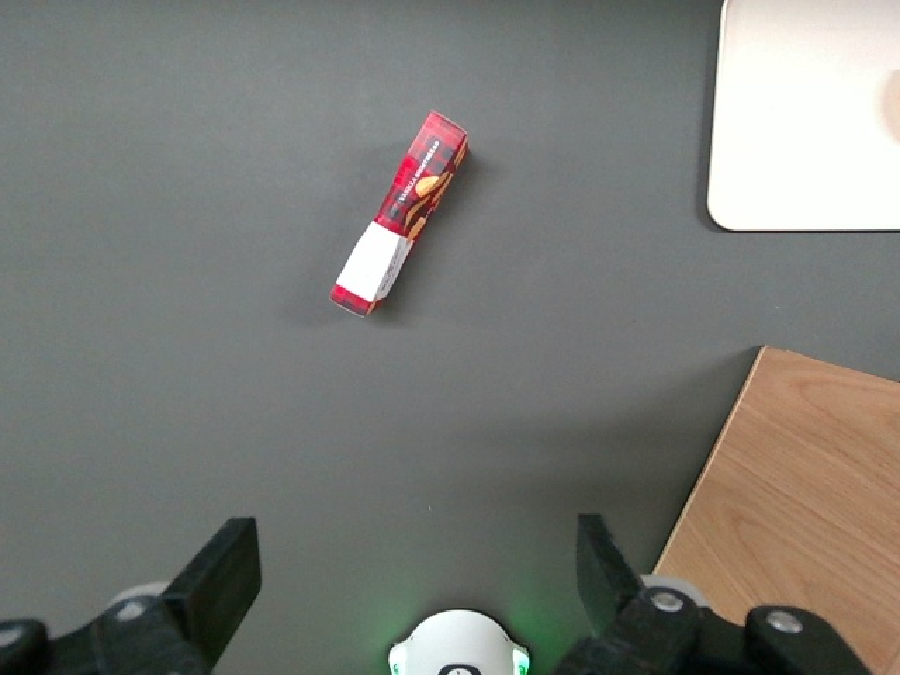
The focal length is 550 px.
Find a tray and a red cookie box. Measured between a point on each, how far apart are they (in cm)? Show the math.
Tray: at (809, 127), depth ≈ 61.2 cm
Red cookie box: at (401, 213), depth ≈ 53.4 cm
Difference across the image ≈ 46.8 cm
Depth difference = 61.2 - 53.4 = 7.8 cm
Straight-line distance = √(difference across the image² + depth difference²) = √(46.8² + 7.8²) = 47.4 cm
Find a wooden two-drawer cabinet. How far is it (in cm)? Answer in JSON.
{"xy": [803, 491], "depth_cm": 51.6}
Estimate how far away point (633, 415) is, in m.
0.674
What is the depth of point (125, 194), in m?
0.632
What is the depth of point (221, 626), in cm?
12.6
